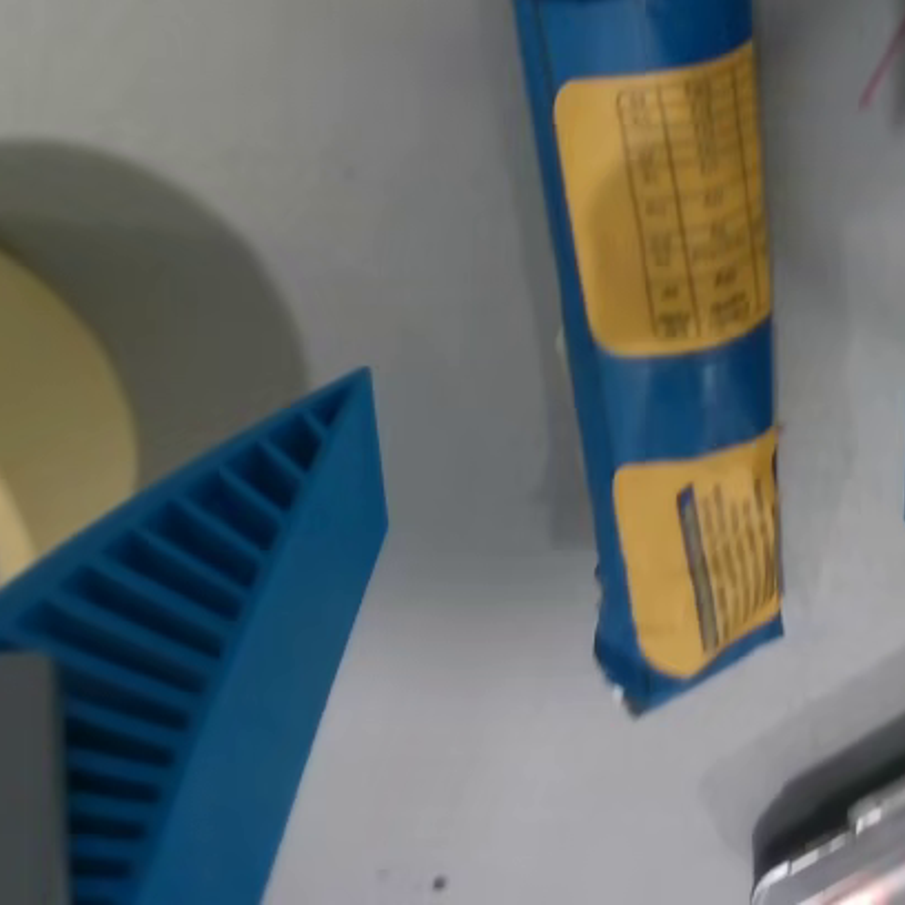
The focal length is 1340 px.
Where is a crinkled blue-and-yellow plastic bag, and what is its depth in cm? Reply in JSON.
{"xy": [633, 5], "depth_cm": 20.9}
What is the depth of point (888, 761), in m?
0.310
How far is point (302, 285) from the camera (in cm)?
26.0
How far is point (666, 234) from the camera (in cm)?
22.4
